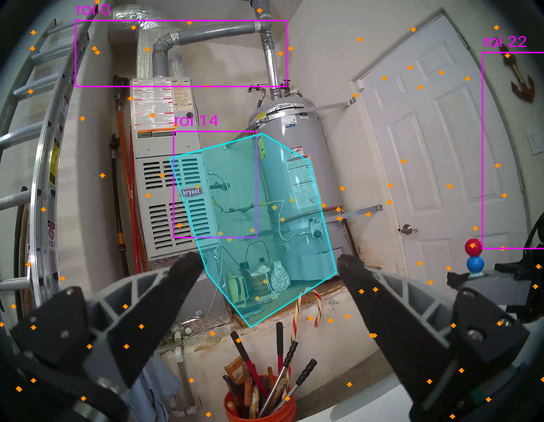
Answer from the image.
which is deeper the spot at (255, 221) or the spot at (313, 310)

spot at (255, 221)

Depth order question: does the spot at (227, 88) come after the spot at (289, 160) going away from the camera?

yes

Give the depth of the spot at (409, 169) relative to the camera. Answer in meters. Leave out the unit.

1.26

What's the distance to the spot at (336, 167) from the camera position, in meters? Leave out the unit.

1.79

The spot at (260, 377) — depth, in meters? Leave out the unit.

0.90

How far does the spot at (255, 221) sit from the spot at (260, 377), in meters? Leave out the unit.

1.26

